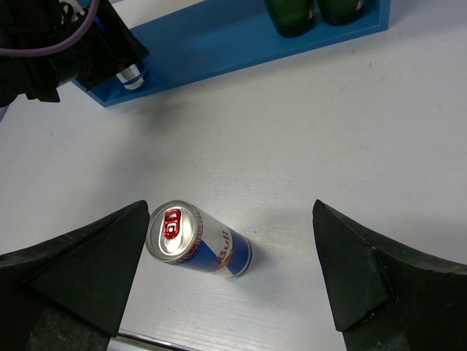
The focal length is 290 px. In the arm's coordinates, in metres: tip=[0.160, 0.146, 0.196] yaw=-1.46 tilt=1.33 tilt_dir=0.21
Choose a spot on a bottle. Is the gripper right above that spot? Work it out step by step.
Bottle: at (290, 16)
Spot straight below the gripper: (301, 260)
Gap right in the picture ≈ 0.020 m (measured parallel to the ground, though from here the point appears left of the landing spot)
Gap up in the picture ≈ 0.329 m
Picture right, in the arm's axes = (cos(yaw), sin(yaw)) = (cos(-1.46), sin(-1.46)) = (0.111, -0.994)
Picture up, in the arm's axes = (-sin(yaw), cos(yaw)) = (0.994, 0.111)
Move = gap right × picture right + gap up × picture up = 0.020 × (0.111, -0.994) + 0.329 × (0.994, 0.111) = (0.329, 0.017) m
New position = tip + move = (0.160, 0.146) + (0.329, 0.017) = (0.489, 0.163) m
Distance to move = √(0.329² + 0.017²) = 0.329 m
Lined up (within 0.02 m)? 0.329 ≥ 0.02, so no
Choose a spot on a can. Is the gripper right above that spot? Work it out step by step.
Can: at (185, 238)
Spot straight below the gripper: (301, 260)
Gap right in the picture ≈ -0.065 m
Gap up in the picture ≈ 0.003 m
Picture right, in the arm's axes = (cos(yaw), sin(yaw)) = (cos(-1.46), sin(-1.46)) = (0.111, -0.994)
Picture up, in the arm's axes = (-sin(yaw), cos(yaw)) = (0.994, 0.111)
Move = gap right × picture right + gap up × picture up = -0.065 × (0.111, -0.994) + 0.003 × (0.994, 0.111) = (-0.004, 0.065) m
New position = tip + move = (0.160, 0.146) + (-0.004, 0.065) = (0.156, 0.211) m
Distance to move = √((-0.004)² + 0.065²) = 0.065 m
Lined up (within 0.02 m)? 0.065 ≥ 0.02, so no
